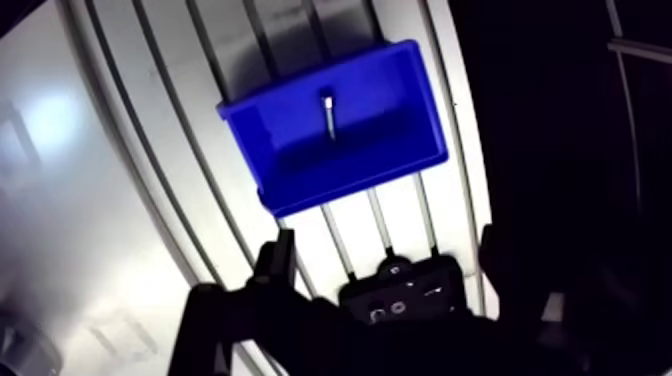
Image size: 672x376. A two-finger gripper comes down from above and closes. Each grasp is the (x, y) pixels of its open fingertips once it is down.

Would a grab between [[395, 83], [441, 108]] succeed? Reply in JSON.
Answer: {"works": false, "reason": "off_balance"}

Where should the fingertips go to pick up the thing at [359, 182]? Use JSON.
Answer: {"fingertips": [[322, 33], [342, 93]]}

